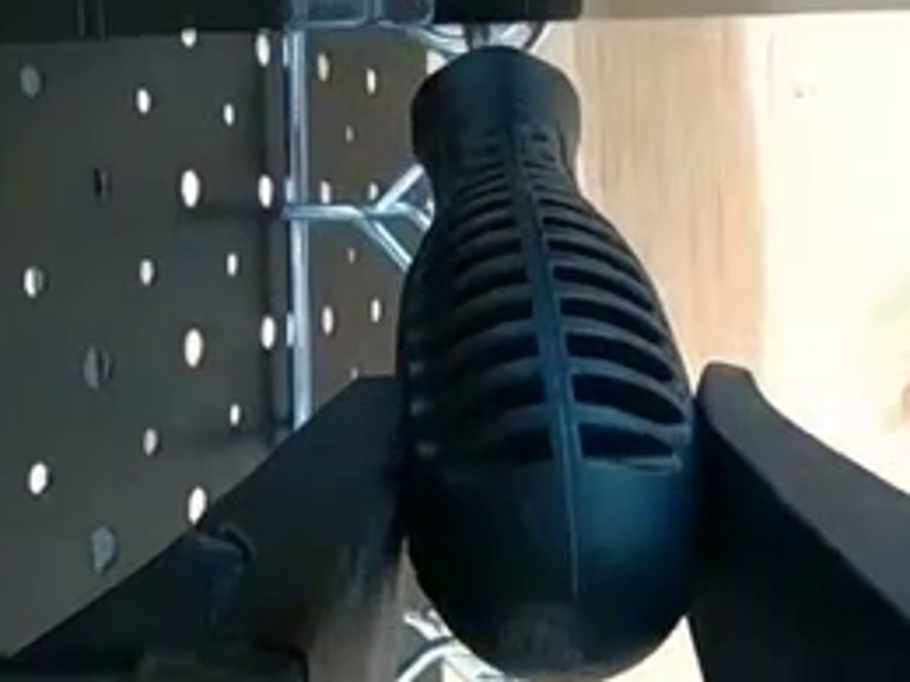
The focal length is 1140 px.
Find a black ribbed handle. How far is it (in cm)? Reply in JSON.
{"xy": [544, 386], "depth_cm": 8.8}
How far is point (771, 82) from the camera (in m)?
0.29
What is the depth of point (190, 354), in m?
0.19
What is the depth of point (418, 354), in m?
0.10
